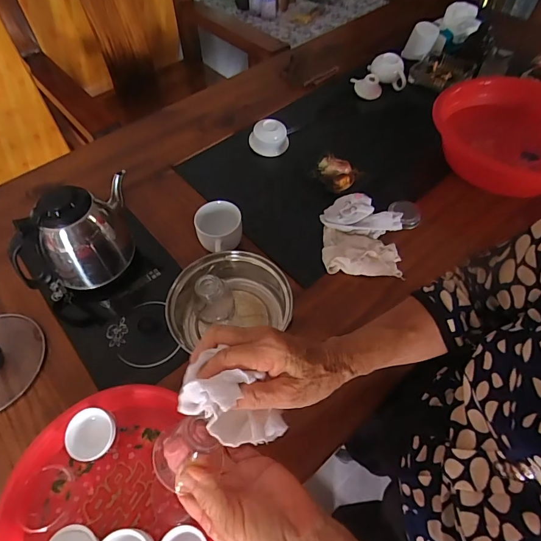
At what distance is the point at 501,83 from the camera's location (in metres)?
0.779

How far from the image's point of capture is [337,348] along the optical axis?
0.332 m

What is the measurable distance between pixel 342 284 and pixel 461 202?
0.983ft

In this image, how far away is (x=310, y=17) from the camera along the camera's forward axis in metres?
1.434

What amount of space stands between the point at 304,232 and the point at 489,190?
36.4cm

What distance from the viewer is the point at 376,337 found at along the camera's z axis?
34.3cm

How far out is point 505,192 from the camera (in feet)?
2.346

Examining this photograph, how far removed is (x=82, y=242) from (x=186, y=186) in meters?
0.238

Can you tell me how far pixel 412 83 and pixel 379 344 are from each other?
0.831 m

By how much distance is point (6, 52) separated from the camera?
122.4 centimetres

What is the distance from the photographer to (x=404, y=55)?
963mm

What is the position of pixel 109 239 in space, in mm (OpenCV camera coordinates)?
(-259, -51, 605)

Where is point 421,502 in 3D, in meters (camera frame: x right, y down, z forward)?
(0.144, 0.222, 0.378)

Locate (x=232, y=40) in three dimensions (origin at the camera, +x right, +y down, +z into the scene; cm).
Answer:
(-12.8, -77.1, 124.3)

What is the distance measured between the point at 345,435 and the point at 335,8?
1.692m

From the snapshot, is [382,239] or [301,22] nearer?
[382,239]

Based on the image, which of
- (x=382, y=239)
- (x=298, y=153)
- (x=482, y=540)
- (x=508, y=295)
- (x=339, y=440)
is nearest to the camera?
(x=482, y=540)

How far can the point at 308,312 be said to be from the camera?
582 mm

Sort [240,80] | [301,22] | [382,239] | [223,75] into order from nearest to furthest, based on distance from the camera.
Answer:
1. [382,239]
2. [240,80]
3. [301,22]
4. [223,75]

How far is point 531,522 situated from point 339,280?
0.392 meters

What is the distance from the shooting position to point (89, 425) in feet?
1.489

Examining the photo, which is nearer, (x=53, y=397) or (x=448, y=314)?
(x=448, y=314)
